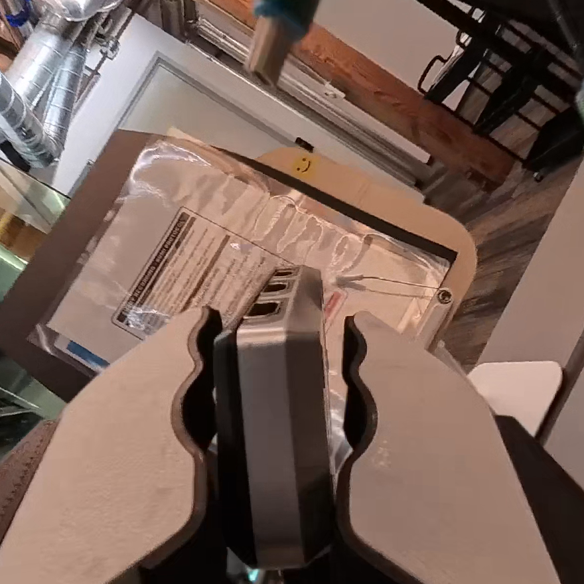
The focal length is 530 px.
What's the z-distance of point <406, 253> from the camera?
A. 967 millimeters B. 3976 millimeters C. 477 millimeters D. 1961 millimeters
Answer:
C. 477 millimeters
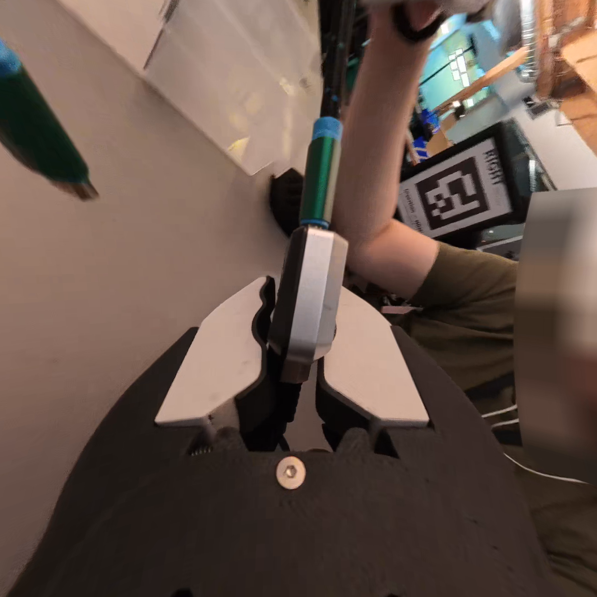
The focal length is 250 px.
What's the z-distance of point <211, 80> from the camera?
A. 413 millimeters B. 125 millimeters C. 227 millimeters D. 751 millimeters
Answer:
C. 227 millimeters
